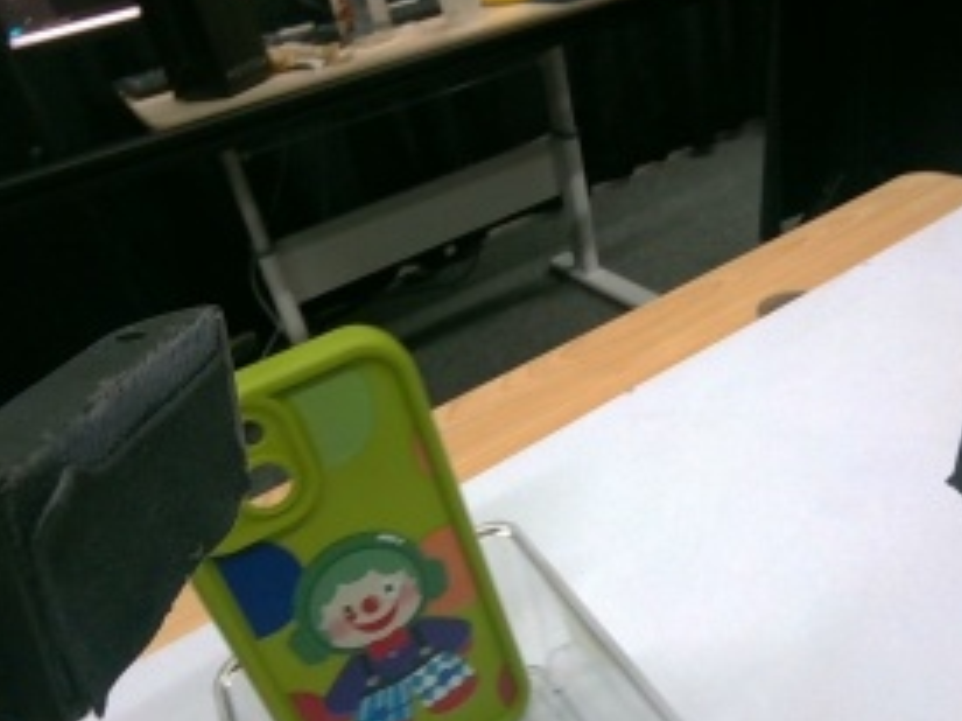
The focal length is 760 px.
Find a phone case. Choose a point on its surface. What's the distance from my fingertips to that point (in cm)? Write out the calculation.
Where the fingertips would meet: at (579, 338), depth ≈ 10.8 cm
Phone case: at (341, 579), depth ≈ 21.8 cm
Forward = object depth - fingertip depth = 21.8 - 10.8 = 11.0 cm
Right of the fingertips ≈ -6.3 cm
Down from the fingertips ≈ 6.4 cm
Distance = sqrt(forward^2 + right^2 + down^2) = sqrt(11.0^2 + (-6.3)^2 + 6.4^2) = 14.2 cm
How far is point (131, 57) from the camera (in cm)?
137.1
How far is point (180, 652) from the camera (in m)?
0.329
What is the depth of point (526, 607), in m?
0.264
